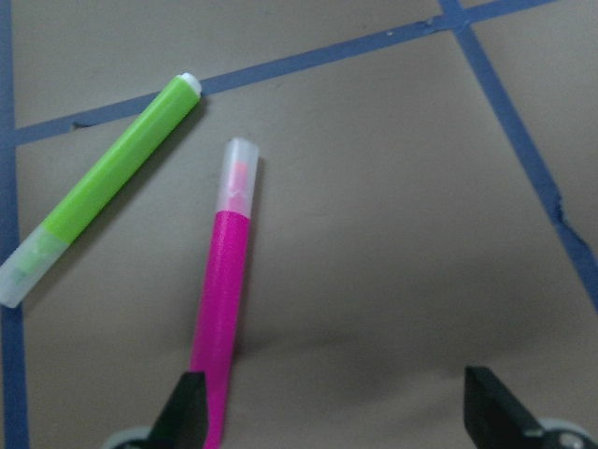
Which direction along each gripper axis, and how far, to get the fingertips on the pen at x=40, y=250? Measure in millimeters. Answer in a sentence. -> In the end effector's own frame, reaching the pen at x=40, y=250 takes a move of 124 mm left, 43 mm up and 32 mm forward.
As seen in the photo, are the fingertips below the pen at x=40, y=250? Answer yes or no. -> Yes.
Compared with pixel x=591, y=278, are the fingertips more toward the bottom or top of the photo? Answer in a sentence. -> The fingertips are nearer the bottom of the photo than pixel x=591, y=278.
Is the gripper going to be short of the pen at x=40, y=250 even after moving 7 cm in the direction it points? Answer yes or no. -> no
